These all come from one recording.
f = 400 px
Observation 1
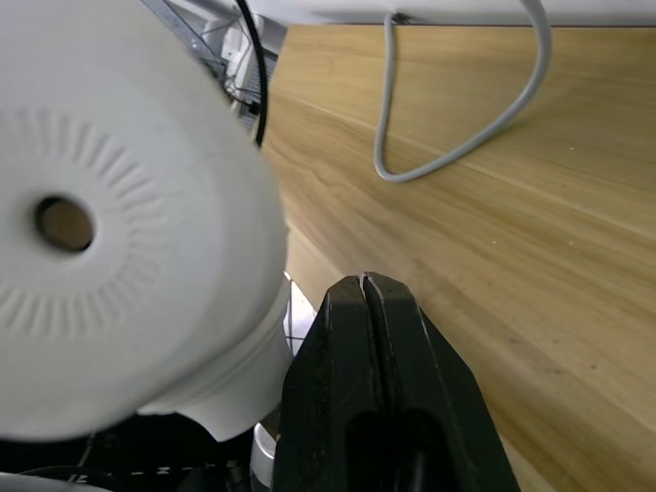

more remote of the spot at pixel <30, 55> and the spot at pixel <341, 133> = The spot at pixel <341, 133>.
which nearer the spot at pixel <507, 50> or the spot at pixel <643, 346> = The spot at pixel <643, 346>.
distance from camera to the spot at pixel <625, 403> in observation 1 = 199 mm.
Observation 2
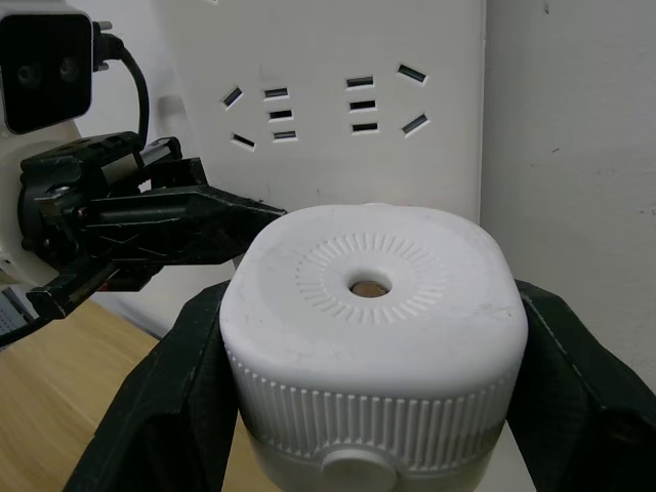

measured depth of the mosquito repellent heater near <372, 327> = 67 mm.
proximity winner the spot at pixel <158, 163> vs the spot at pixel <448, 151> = The spot at pixel <448, 151>.
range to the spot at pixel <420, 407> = 61 mm.
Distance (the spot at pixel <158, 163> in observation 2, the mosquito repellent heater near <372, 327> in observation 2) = 138 mm.
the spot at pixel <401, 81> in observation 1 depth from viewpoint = 372 mm.
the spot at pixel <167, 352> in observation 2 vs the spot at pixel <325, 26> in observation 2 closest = The spot at pixel <167, 352> in observation 2.
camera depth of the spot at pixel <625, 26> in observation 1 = 229 mm.
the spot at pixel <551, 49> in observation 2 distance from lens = 117 mm.
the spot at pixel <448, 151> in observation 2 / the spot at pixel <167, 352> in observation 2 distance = 86 mm.
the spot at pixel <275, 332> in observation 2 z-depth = 66 mm.
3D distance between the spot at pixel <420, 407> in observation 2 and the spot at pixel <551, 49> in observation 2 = 113 mm.
